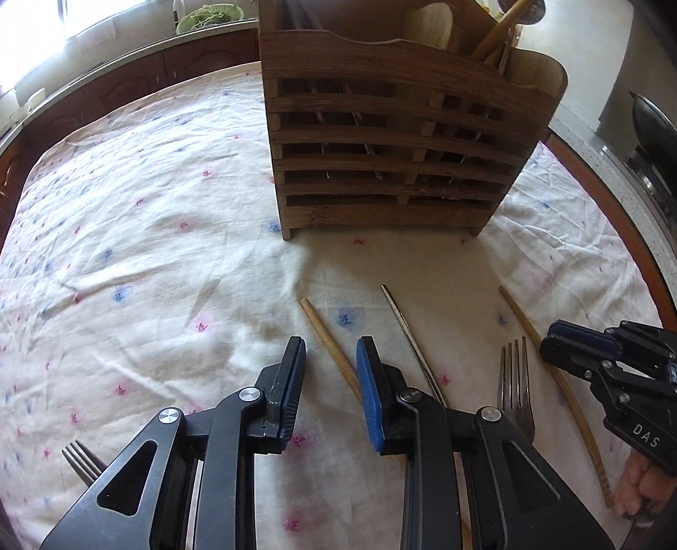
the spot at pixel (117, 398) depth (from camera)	4 inches
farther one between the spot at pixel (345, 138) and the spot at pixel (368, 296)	The spot at pixel (368, 296)
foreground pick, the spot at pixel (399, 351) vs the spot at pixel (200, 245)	The spot at pixel (399, 351)
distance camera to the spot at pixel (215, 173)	7 inches
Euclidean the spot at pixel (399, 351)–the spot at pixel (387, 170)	4 inches
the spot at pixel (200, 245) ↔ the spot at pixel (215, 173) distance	3 inches
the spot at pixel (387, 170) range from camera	5 inches
